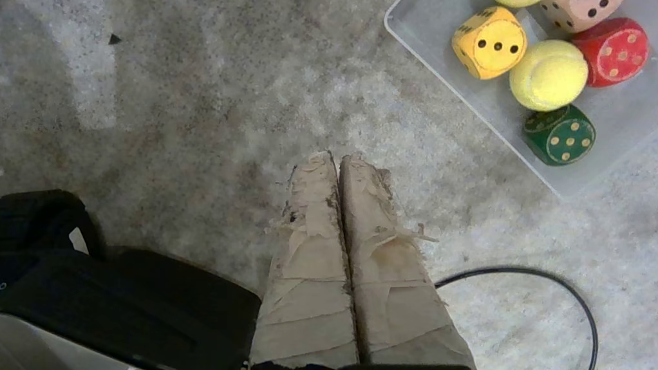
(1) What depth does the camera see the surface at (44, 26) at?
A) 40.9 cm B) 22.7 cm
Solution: A
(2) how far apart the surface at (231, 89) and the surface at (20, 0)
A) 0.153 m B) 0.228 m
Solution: B
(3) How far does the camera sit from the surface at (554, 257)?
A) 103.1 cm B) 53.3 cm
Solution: B
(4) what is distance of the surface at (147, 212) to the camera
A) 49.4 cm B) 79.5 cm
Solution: A
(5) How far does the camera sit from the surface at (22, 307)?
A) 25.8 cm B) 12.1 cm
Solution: A
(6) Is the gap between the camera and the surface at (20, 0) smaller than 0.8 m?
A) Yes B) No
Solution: A
